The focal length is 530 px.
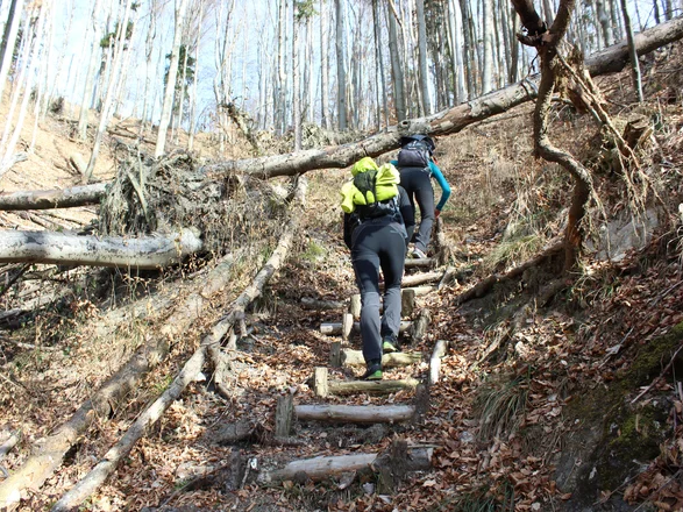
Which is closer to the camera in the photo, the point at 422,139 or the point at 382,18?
the point at 422,139

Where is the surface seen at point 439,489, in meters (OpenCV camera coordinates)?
(0.64, 1.52, 3.48)

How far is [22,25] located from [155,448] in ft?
86.2

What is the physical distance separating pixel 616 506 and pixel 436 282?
4.57 meters

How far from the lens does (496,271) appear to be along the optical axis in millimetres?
6271

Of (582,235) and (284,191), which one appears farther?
(284,191)

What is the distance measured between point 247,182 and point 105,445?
4.43 metres

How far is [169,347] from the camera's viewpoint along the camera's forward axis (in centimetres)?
540

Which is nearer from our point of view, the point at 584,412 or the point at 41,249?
the point at 584,412

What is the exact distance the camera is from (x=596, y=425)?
319 centimetres

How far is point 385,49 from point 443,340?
30440mm

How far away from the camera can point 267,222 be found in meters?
7.65

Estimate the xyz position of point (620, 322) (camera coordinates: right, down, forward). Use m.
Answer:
(2.05, 0.49, 3.91)

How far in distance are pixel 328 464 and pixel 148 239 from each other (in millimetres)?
3914

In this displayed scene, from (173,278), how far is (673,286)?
5.63 meters

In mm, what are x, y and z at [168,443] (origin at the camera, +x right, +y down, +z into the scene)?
(-1476, 1600, 4555)

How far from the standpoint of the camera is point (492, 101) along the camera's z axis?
7703mm

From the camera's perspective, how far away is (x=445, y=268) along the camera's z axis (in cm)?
728

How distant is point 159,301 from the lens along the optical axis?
20.7 ft

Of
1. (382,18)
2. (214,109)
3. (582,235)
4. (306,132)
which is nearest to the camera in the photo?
(582,235)

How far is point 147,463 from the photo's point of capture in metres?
4.30

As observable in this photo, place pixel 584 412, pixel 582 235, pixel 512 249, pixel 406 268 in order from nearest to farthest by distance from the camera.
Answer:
pixel 584 412 < pixel 582 235 < pixel 512 249 < pixel 406 268

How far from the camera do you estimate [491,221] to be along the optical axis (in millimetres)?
8425
